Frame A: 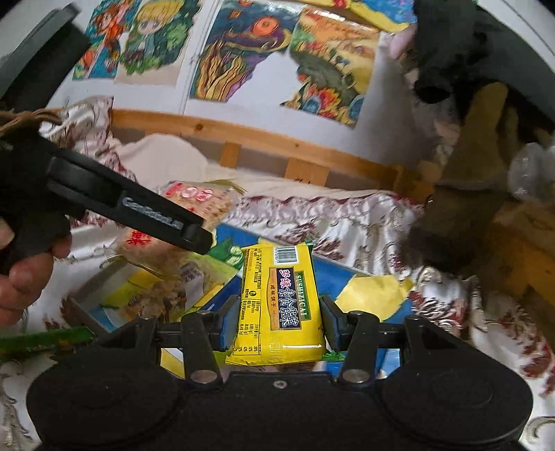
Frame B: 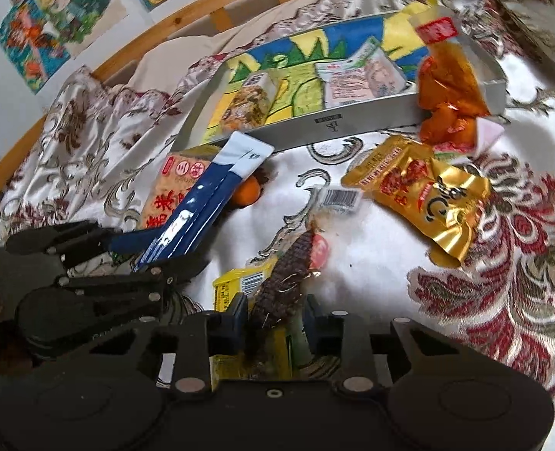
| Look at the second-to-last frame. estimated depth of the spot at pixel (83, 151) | 0.485 metres |
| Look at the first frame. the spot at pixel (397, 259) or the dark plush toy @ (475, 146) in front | the dark plush toy @ (475, 146) |
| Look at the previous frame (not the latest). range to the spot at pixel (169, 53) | 0.626 metres |
